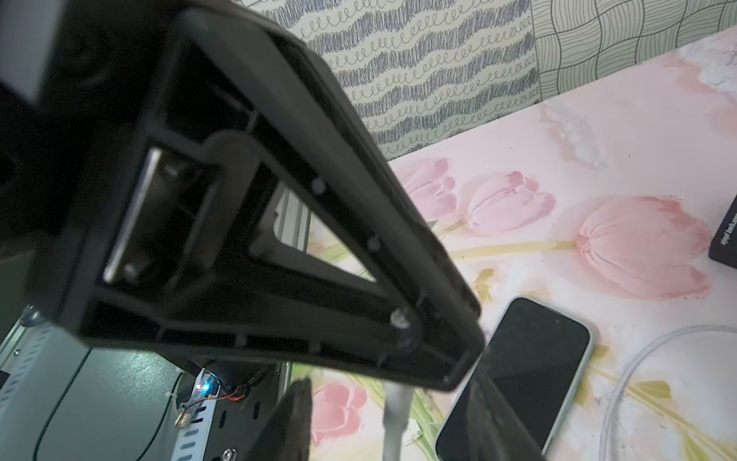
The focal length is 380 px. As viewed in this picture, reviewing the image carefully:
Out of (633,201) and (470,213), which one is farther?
(470,213)

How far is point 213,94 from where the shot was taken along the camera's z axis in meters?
0.063

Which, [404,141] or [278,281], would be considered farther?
[404,141]

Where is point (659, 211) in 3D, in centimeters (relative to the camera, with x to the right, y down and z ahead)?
(28.4, -1.8, 35.9)

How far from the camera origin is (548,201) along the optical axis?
1.375ft

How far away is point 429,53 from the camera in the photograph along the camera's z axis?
52.4cm

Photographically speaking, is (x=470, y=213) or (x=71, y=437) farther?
(x=71, y=437)

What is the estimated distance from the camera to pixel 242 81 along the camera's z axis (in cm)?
5.9

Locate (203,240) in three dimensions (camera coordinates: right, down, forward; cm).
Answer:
(-3.4, 0.1, 8.1)

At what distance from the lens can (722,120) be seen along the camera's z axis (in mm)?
384

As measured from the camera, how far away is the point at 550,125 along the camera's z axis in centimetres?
48.6

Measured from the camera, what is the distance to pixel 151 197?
2.70 inches

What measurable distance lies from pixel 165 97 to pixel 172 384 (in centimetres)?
50.8

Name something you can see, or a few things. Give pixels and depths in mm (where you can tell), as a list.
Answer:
- cable [394, 434]
- phone [519, 379]: 322 mm

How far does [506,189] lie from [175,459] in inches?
17.68

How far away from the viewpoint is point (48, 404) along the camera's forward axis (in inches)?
22.17

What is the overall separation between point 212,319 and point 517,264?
1.192 feet

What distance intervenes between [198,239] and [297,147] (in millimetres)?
30
